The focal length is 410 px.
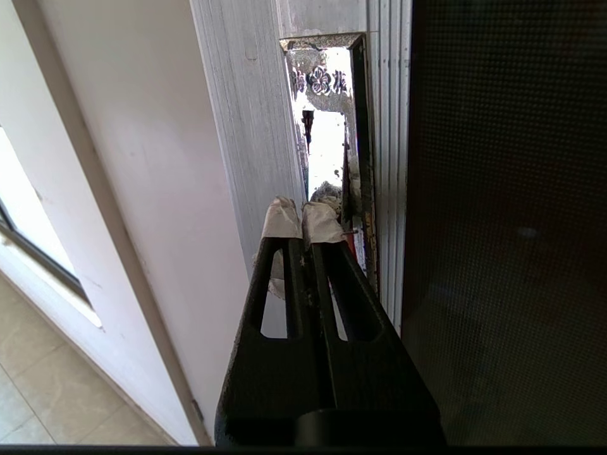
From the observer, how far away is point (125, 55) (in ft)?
1.516

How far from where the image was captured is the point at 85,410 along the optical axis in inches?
66.75

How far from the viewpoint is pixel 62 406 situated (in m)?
1.711

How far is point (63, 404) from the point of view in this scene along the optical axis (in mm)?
1721
